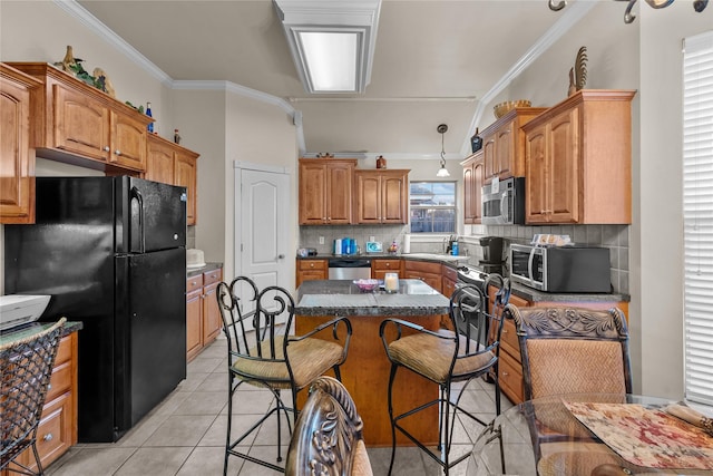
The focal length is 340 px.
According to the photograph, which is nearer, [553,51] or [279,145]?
[553,51]

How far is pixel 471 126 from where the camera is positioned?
532 cm

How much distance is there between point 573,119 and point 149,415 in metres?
3.70

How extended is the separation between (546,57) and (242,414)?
4020 mm

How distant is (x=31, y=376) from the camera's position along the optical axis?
142 centimetres

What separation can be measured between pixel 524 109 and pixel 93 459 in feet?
13.2

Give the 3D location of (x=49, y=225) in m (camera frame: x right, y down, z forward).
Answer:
(-1.86, -0.07, 2.07)

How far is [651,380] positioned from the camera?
2.15 metres

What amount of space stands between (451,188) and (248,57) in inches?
156

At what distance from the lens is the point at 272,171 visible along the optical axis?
4586 millimetres

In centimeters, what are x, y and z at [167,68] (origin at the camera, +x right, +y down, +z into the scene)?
(-208, -187, 376)

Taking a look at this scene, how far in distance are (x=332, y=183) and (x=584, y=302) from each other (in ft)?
13.3

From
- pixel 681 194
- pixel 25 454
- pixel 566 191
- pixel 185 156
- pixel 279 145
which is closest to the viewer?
pixel 25 454

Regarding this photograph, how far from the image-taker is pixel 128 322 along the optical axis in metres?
2.18

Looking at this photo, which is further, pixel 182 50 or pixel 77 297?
pixel 182 50

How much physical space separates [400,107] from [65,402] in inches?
188

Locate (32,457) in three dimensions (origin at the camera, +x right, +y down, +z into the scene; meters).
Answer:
(-1.67, 1.13, 1.76)

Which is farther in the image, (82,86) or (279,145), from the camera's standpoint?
(279,145)

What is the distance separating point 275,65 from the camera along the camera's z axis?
3.70 metres

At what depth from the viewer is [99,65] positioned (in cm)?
304

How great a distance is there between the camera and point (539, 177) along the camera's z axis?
2.77 metres

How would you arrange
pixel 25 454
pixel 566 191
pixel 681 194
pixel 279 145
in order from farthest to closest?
pixel 279 145 > pixel 566 191 > pixel 681 194 > pixel 25 454

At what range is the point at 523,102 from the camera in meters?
3.14
